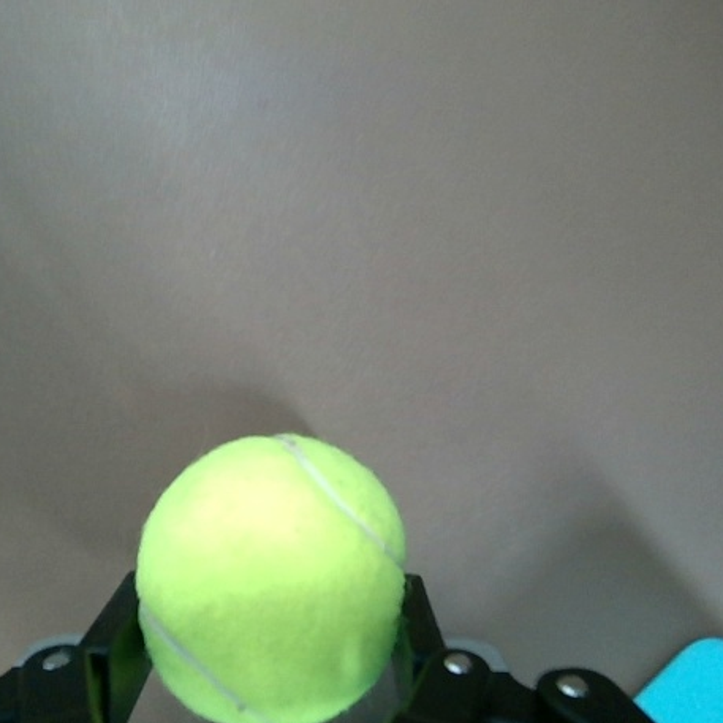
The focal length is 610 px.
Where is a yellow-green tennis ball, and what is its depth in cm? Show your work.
Pixel: (271, 578)
Edge pixels: (136, 583), (404, 583)
Span in pixels = 404 - 136 = 268 px
Actual span ≈ 6.0 cm
Depth = focal length × actual span / span in pixels = 610 × 6.0 / 268 = 13.7 cm
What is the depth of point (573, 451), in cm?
18.6
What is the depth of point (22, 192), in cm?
17.3
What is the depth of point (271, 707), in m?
0.126
